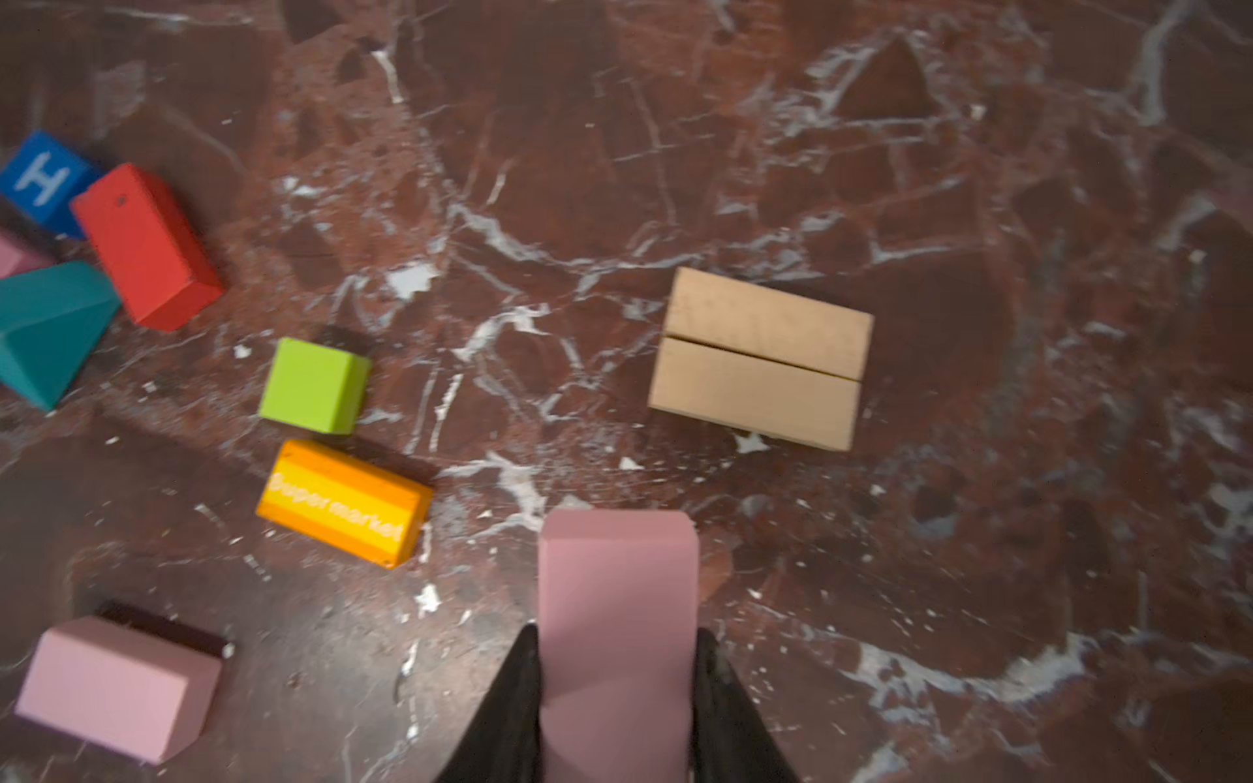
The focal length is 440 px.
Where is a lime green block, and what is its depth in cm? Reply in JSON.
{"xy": [315, 387], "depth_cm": 17.3}
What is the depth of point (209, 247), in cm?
19.6
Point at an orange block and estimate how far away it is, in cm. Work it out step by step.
Position in the image: (337, 498)
Edge pixels: (271, 473), (419, 532)
Apparent size = sqrt((419 - 271)**2 + (532 - 473)**2) = 159 px
Real size ~ 6.1 cm
Distance from the camera = focal length * real size / apparent size = 440 * 6.1 / 159 = 16.9 cm
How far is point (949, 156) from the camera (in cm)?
18.8
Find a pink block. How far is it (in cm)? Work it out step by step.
Position in the image: (620, 561)
Edge pixels: (539, 646), (694, 647)
Apparent size = sqrt((694 - 539)**2 + (647 - 646)**2) = 155 px
Real size ~ 2.9 cm
Distance from the camera = focal length * real size / apparent size = 440 * 2.9 / 155 = 8.2 cm
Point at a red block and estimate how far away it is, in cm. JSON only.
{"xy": [167, 284], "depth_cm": 18.0}
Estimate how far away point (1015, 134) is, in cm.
18.8
